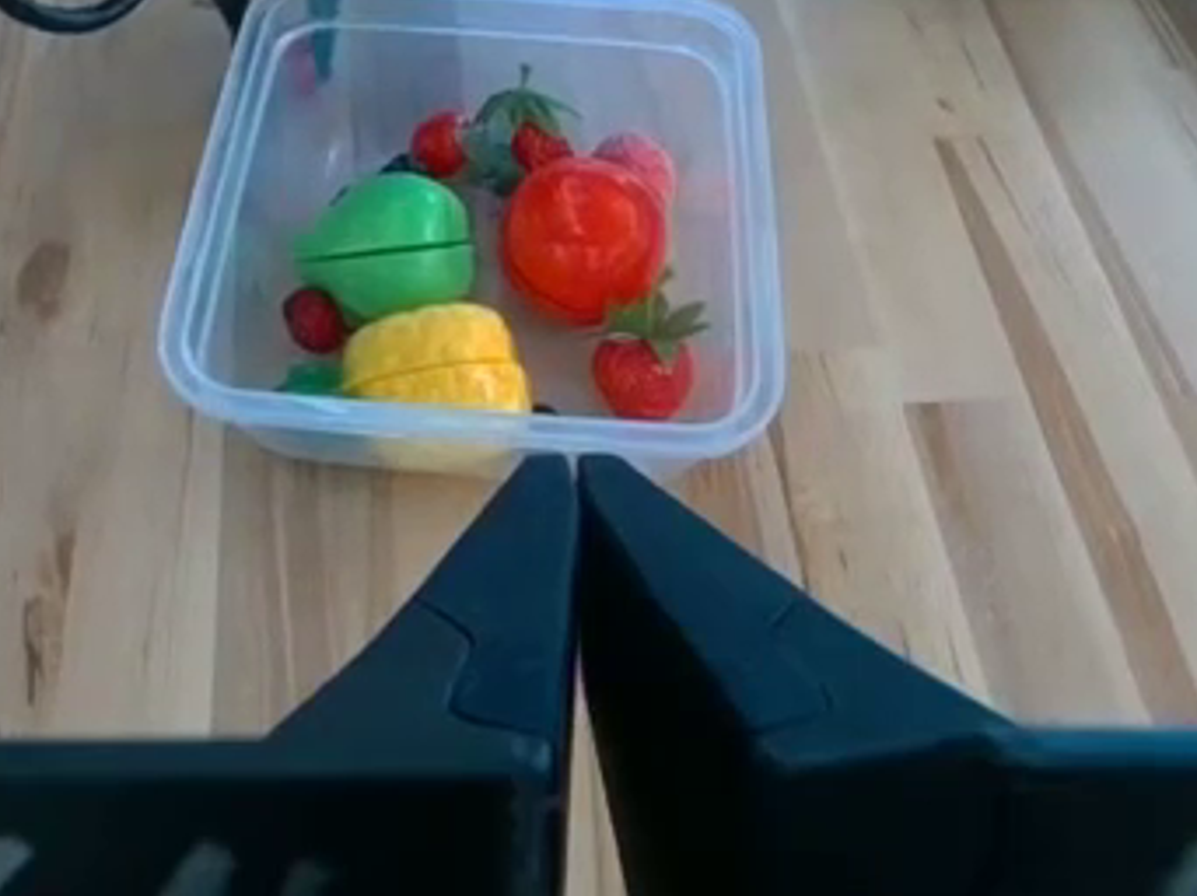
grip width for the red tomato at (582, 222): 2.0 inches
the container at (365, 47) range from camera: 15.7 inches
